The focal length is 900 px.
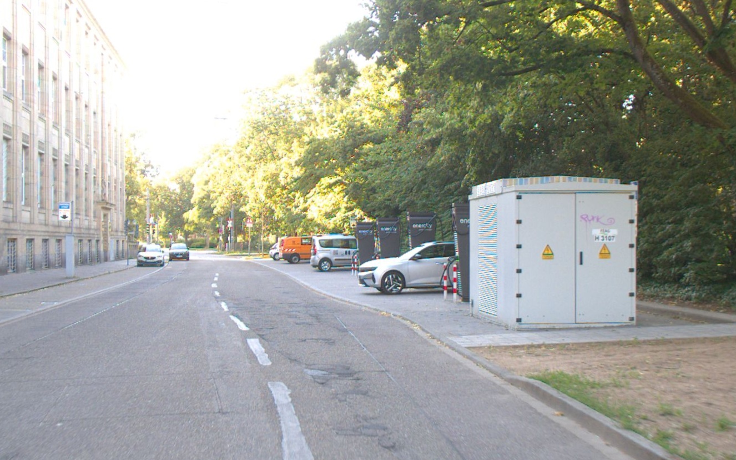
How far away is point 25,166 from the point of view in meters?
42.2

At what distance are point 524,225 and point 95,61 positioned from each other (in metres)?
52.5

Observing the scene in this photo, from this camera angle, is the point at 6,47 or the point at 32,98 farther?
the point at 32,98

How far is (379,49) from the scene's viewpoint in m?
18.7

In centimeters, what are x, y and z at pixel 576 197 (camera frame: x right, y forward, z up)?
(353, 1539, 53)

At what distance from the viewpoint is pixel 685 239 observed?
64.5 ft

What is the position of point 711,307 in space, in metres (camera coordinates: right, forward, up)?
(6.67, 17.73, -1.44)

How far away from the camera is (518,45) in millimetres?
21048

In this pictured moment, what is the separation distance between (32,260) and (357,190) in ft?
57.7

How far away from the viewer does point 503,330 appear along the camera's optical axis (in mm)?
14772

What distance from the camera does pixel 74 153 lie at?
52.8 metres

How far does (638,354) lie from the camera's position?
38.3 ft

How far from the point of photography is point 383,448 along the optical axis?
6654 mm

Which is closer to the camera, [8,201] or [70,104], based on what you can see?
[8,201]

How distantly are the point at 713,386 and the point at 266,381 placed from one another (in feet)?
14.9

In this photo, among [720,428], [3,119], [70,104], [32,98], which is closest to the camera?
[720,428]

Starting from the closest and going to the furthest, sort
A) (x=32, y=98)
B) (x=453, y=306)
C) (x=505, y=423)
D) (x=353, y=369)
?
(x=505, y=423) → (x=353, y=369) → (x=453, y=306) → (x=32, y=98)

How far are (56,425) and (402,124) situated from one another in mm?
32802

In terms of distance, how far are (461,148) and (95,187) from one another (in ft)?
129

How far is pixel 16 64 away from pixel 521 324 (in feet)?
103

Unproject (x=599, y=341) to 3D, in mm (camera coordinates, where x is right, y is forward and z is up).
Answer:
(3342, 13105, -1538)

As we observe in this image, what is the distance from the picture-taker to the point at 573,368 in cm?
1062

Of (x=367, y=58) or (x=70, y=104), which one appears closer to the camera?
(x=367, y=58)
